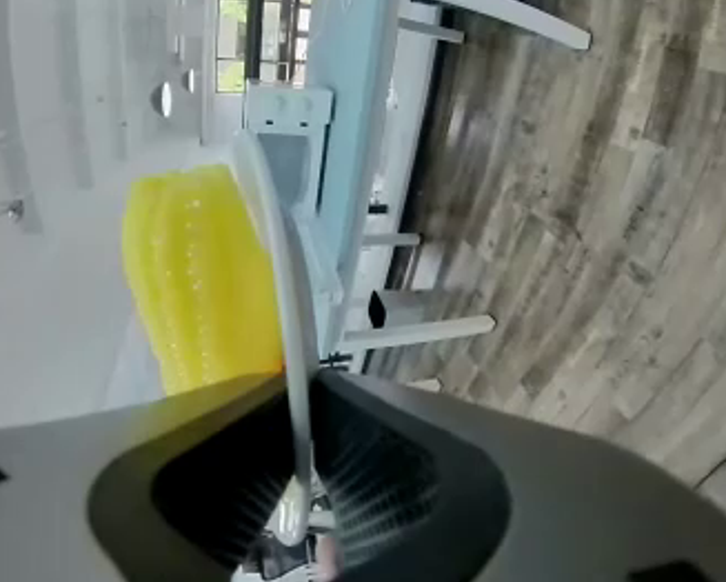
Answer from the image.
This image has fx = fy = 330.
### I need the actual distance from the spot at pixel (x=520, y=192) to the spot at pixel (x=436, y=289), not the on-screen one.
About 0.76 m.

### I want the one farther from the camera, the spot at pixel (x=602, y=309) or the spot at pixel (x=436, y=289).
The spot at pixel (x=436, y=289).

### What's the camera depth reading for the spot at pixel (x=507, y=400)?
About 1.42 m.

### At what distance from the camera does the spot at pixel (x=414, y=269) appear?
About 2.06 m.

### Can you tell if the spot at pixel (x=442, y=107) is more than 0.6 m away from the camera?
Yes.

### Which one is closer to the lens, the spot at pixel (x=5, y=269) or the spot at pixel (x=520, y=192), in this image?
The spot at pixel (x=520, y=192).

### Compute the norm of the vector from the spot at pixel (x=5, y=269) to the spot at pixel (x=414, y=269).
About 3.96 m.

